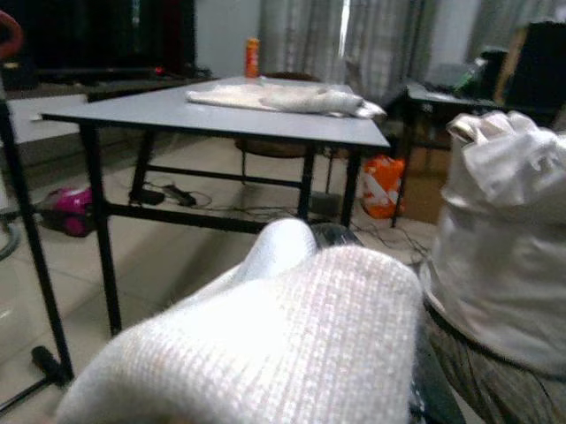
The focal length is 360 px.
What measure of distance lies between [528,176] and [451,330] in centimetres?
29.1

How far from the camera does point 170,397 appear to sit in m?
0.07

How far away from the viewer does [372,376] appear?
5.3 centimetres

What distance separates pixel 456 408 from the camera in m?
0.07

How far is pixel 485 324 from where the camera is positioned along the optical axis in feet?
1.81

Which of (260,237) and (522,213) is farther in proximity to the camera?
(522,213)

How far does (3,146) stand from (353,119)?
73.9 centimetres

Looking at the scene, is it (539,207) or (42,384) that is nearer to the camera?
(539,207)

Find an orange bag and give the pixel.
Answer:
(385, 185)

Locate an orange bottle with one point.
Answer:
(253, 56)

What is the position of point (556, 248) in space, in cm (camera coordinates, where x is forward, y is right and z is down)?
(47.4, 36.7, 5.5)

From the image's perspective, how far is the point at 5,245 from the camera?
1.38 metres

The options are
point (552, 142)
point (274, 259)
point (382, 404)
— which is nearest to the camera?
point (382, 404)

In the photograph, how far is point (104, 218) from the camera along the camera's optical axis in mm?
875

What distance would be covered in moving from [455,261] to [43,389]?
39.20 inches

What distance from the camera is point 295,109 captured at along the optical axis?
3.013 feet

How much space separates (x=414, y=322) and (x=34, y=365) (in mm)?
1181

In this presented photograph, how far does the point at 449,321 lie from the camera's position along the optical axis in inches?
23.90

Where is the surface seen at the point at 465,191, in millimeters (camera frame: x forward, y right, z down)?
(607, 314, -29)
